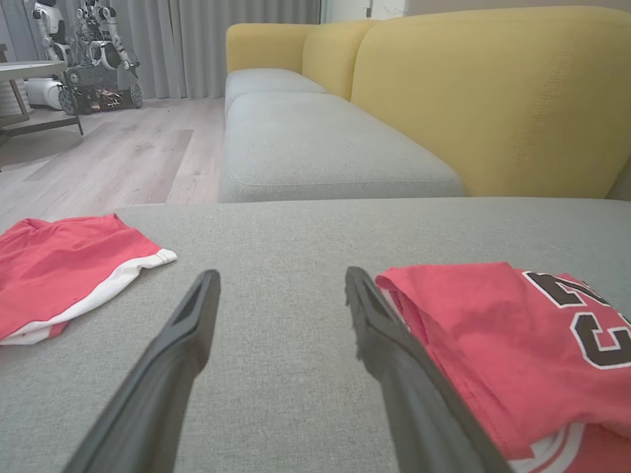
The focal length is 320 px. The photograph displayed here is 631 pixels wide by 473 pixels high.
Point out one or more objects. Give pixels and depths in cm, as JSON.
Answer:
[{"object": "jersey", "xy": [517, 349], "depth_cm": 23.4}]

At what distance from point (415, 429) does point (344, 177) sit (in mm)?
673

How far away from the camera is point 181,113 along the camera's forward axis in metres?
2.747

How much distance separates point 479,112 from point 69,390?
0.910 metres

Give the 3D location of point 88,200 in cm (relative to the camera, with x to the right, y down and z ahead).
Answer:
(-96.0, -15.5, 125.8)

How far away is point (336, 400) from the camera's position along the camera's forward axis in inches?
9.19

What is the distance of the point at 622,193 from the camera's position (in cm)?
79.7

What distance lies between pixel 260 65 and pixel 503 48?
7.810ft

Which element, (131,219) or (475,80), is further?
(475,80)

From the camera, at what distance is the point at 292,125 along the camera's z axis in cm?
95.2

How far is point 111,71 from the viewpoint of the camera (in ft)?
9.030

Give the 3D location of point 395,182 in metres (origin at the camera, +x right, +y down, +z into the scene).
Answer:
(0.172, -0.117, 0.729)

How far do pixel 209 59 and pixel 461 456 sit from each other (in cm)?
397.9

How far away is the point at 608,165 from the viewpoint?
74.9 cm

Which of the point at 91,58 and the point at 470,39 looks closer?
the point at 470,39

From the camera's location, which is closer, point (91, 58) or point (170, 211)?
point (170, 211)

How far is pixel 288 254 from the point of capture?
373 mm

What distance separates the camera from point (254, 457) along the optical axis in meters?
0.197
